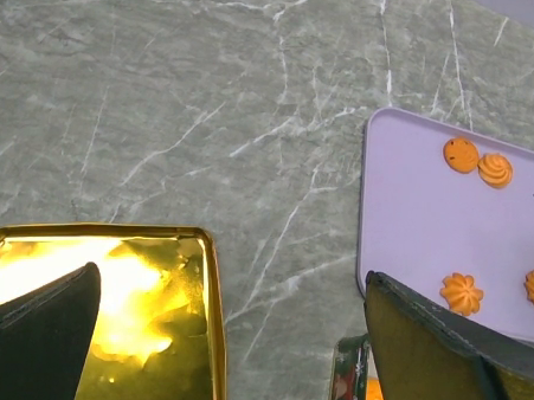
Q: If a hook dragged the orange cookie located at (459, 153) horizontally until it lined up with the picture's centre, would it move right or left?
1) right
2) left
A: 2) left
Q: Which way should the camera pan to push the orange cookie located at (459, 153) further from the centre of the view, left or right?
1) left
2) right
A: 1) left
